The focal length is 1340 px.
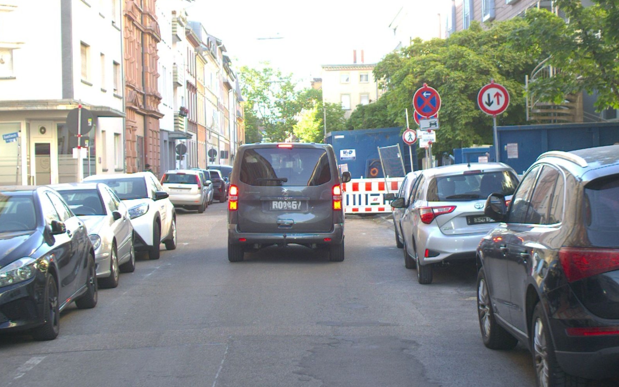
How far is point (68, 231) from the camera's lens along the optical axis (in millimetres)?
13018

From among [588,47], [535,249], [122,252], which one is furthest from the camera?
[588,47]

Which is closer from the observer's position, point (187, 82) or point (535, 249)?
point (535, 249)

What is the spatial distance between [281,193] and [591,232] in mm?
12737

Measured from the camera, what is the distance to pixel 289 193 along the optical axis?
20.4m

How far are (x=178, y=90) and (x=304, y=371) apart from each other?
64.3 m

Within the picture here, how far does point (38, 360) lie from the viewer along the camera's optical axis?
11.4 meters

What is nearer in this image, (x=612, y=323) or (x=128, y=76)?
(x=612, y=323)

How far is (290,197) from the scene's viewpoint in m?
20.4

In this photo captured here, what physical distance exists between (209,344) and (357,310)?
10.4 feet

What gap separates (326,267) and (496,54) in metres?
19.0

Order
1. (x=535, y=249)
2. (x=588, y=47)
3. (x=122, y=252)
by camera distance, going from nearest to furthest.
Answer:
(x=535, y=249) → (x=122, y=252) → (x=588, y=47)

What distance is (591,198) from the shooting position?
8231 millimetres

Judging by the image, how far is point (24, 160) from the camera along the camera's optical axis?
4225 cm

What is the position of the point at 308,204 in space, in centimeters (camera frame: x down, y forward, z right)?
(17, 2029, -1)

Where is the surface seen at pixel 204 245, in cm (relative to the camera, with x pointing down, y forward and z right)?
(102, 2647, -208)

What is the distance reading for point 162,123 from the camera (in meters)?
62.2

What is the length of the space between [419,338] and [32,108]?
3089 cm

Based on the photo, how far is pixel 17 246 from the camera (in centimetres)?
1226

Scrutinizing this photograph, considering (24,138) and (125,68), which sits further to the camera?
(125,68)

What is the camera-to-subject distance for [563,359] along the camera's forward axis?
813cm

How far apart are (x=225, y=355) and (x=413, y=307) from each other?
410 cm

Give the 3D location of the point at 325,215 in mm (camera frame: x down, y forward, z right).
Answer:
(338, 20442, 243)
